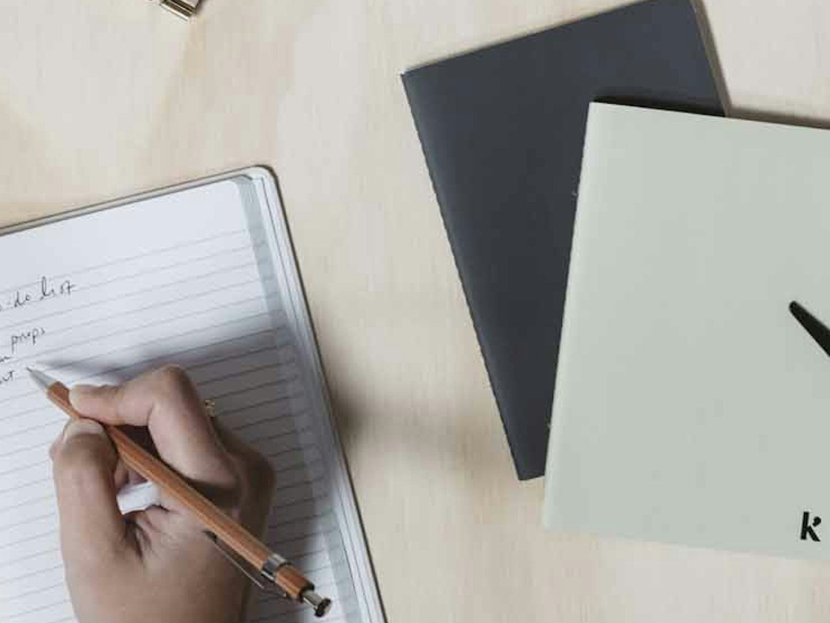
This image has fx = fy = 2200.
Prompt: What depth does the camera see the dark grey notebook at pixel 536,168 at (centimetres)? A rough figure will do. Write numbers in words.
Response: Seventy-six centimetres.

Prompt: Estimate the real-world distance between the dark grey notebook at pixel 536,168 and the lined notebook page at pixel 9,486. (in centimetres) A rough figure will do. Write numbers in words.
Response: Twenty-one centimetres.

Prompt: What distance is there between the cream colored notepad at pixel 713,330 and point 292,9 (centimetres)? A rough figure will do. Write numbers in words.
Response: Eighteen centimetres.

Prompt: the lined notebook page at pixel 9,486 further than 40 centimetres from cam
Answer yes or no.
Response: Yes.

Prompt: Looking at this photo, what's the depth of the cream colored notepad at pixel 713,330 (centimetres)? A rough figure will do. Write numbers in words.
Response: Seventy-six centimetres.

Prompt: How far into the scene is point 469,303, counting from the camera (centimetres)? A rough figure will do. Write numbers in words.
Response: Seventy-seven centimetres.

